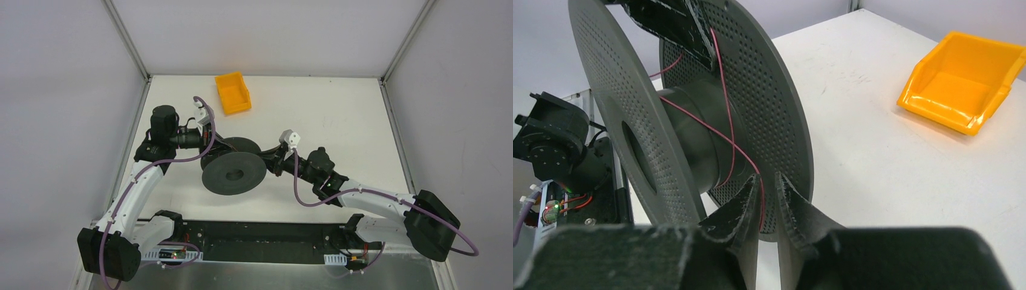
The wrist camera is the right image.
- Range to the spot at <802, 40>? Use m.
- Approx. 0.659m.
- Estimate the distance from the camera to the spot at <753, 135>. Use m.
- Approx. 0.172m.
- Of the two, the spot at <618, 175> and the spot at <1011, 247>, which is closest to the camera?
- The spot at <1011, 247>.
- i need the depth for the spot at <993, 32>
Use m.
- Approx. 0.497m.
